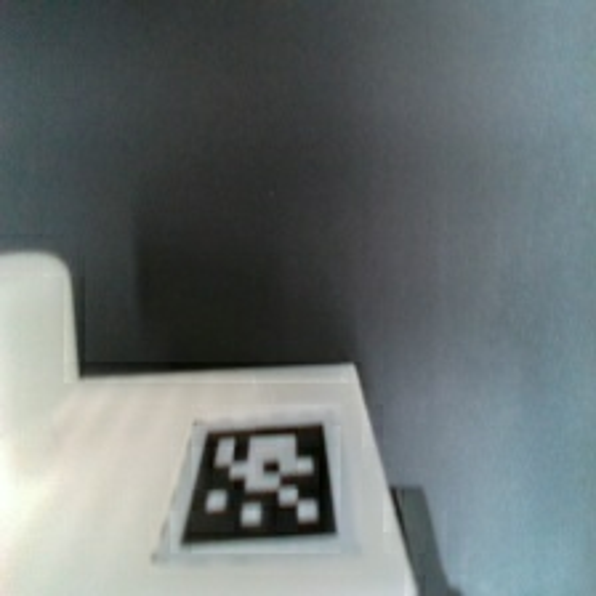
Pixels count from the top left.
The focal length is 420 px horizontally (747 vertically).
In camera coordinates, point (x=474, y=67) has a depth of eight centimetres.
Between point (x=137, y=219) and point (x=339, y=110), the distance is four centimetres.
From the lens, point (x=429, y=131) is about eight centimetres away.
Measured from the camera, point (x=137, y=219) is eight centimetres away.
